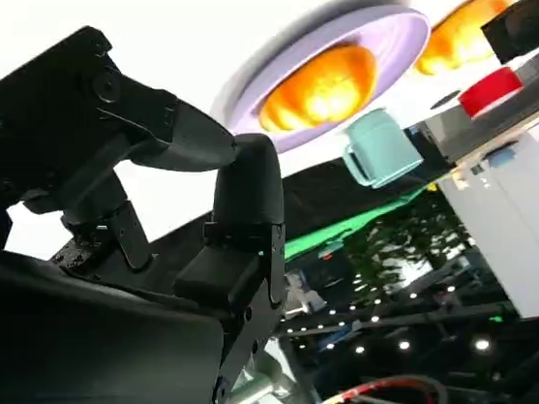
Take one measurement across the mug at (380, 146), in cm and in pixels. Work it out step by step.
True span ≈ 9.2 cm
Endpoints: (349, 168), (403, 132)
Apparent span = √((403 − 349)² + (168 − 132)²) = 65 px
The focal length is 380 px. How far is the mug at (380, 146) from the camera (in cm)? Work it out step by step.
Distance = focal length × true span / apparent span = 380 × 9.2 / 65 = 53.8 cm
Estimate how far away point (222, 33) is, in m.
0.239
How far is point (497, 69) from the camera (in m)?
0.670
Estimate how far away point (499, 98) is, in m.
0.673
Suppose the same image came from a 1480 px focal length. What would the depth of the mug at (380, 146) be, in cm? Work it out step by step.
Distance = focal length × true span / apparent span = 1480 × 9.2 / 65 = 209.5 cm
